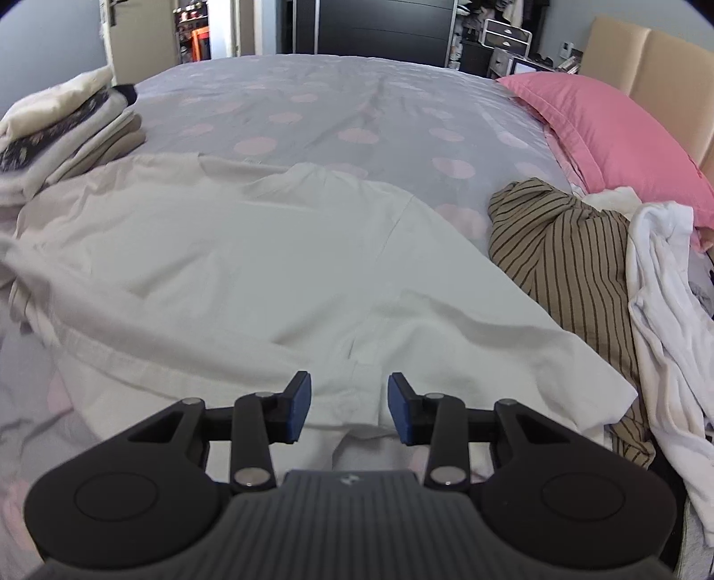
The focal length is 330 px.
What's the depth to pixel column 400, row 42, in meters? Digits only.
1.612
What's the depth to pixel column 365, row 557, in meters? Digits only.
0.038
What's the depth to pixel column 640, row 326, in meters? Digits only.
0.218
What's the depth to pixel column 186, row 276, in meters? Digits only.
0.303
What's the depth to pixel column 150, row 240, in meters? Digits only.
0.332
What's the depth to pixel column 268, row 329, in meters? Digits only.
0.274
